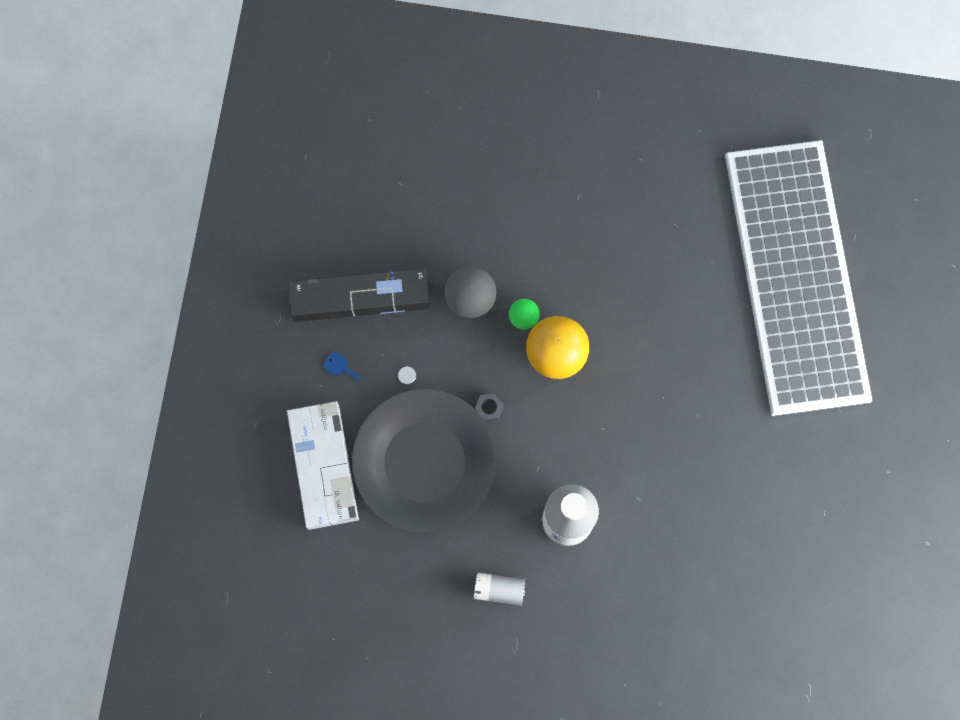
Depth order question: does the key at (338, 365) come after point (117, 375) going away from the camera? Return JSON.
Answer: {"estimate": false}
Depth estimate for the keyboard at (797, 278), please. I need it in feet. Return JSON.
Answer: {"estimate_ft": 6.7}
For the log: distance between the keyboard at (797, 278) and point (559, 212) in feet? Return JSON.
Answer: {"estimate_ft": 1.1}
Please verify whether the lens is less than 3 feet from the ball at (524, 314). Return JSON.
Answer: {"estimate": false}
Compute the depth of the plate at (424, 460) in camera coordinates. I need it in feet. Return JSON.
Answer: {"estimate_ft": 6.6}
distance camera point (559, 212)
I need it in feet. Return JSON.
Answer: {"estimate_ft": 6.8}
Along the viewing direction, how far away is point (408, 450) in feet? Return JSON.
Answer: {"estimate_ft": 6.6}
Tell me the distance between the camera and point (808, 303). I need it in feet. Return JSON.
Answer: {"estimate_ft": 6.7}
